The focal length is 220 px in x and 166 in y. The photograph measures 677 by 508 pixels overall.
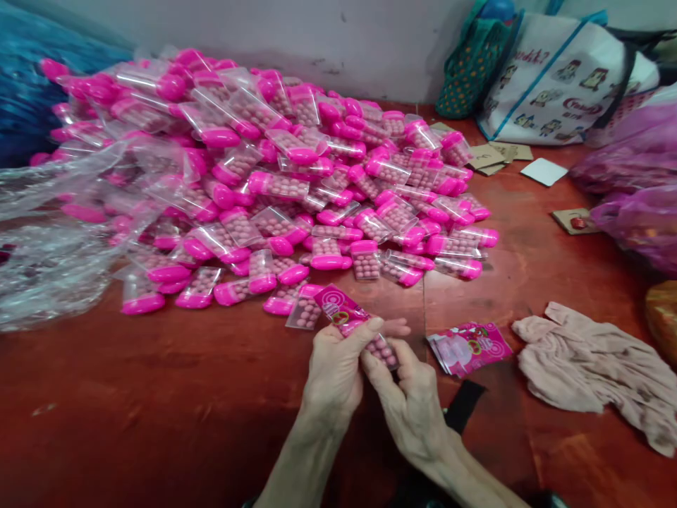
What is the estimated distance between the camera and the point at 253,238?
30.9 centimetres

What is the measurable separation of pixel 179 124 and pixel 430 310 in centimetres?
45.9

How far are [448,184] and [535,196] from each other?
0.654 feet

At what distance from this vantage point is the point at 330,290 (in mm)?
238

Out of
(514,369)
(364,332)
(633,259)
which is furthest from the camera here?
(633,259)

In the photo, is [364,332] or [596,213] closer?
[364,332]

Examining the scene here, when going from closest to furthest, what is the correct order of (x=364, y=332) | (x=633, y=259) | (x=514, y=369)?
1. (x=364, y=332)
2. (x=514, y=369)
3. (x=633, y=259)

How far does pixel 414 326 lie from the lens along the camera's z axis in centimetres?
28.0

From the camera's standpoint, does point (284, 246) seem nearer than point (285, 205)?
Yes

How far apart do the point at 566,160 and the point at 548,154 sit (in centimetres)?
4.3

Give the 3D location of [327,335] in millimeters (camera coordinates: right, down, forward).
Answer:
(-10, 111, 232)

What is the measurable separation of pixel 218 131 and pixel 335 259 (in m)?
0.244

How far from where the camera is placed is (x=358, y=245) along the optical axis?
309 millimetres

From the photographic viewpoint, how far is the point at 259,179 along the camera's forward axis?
11.46 inches

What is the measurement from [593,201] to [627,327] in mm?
303

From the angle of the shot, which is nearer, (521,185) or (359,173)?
(359,173)

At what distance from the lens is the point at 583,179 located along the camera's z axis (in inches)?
14.21

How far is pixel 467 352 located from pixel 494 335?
0.149 feet

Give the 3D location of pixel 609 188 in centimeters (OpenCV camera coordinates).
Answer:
(47.3, -15.3, 31.2)

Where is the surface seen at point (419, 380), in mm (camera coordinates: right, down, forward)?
(70, 145, 183)

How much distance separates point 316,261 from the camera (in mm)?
285

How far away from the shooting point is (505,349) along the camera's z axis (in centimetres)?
24.4

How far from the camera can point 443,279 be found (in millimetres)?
308
